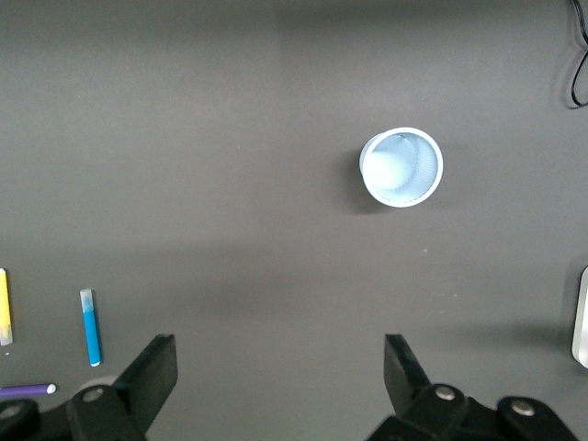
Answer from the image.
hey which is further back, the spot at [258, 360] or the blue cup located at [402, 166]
The spot at [258, 360]
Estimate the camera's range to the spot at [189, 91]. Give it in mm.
497 millimeters
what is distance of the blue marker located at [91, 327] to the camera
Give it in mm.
579 millimeters
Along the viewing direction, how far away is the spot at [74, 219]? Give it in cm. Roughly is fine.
55 centimeters
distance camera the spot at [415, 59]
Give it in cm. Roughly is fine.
47 centimeters
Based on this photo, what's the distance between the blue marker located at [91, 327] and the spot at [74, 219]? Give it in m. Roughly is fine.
0.18 meters
